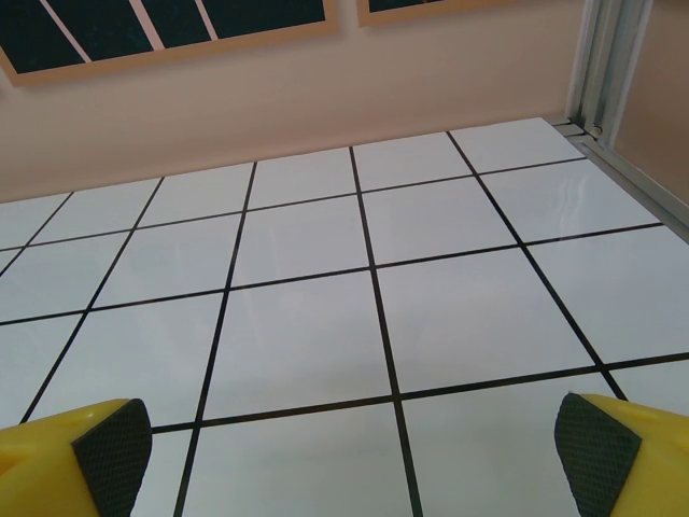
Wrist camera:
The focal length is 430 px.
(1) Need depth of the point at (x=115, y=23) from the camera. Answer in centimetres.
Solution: 39.5 cm
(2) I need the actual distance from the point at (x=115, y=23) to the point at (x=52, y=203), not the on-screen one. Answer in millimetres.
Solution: 190 mm
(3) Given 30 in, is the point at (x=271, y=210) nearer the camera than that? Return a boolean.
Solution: true
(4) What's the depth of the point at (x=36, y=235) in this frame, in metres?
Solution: 0.391 m
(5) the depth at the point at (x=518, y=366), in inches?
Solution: 8.4 in
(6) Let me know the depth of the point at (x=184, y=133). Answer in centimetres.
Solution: 45.4 cm
